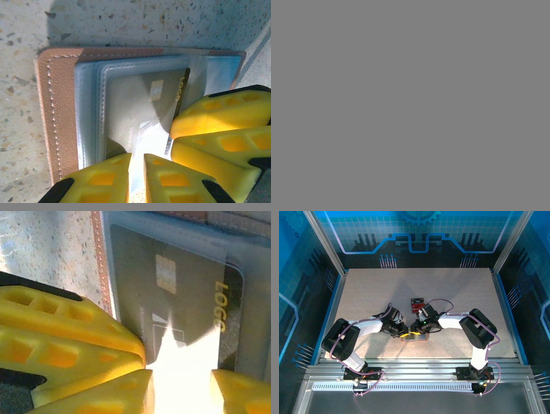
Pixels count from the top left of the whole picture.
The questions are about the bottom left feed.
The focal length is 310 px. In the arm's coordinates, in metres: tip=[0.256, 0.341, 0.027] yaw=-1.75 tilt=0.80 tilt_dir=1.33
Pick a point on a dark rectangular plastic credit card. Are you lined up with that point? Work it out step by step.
Dark rectangular plastic credit card: at (177, 287)
Spot straight below the gripper: (199, 372)
Gap right in the picture ≈ -0.007 m
Gap up in the picture ≈ 0.028 m
Picture right, in the arm's axes = (cos(yaw), sin(yaw)) = (cos(-1.75), sin(-1.75)) = (-0.178, -0.984)
Picture up, in the arm's axes = (-sin(yaw), cos(yaw)) = (0.984, -0.178)
Move = gap right × picture right + gap up × picture up = -0.007 × (-0.178, -0.984) + 0.028 × (0.984, -0.178) = (0.029, 0.002) m
Goal = tip + move = (0.256, 0.341) + (0.029, 0.002) = (0.285, 0.343) m
Length of the move = √(0.029² + 0.002²) = 0.029 m
Lined up (within 0.02 m)? 0.029 ≥ 0.02, so no
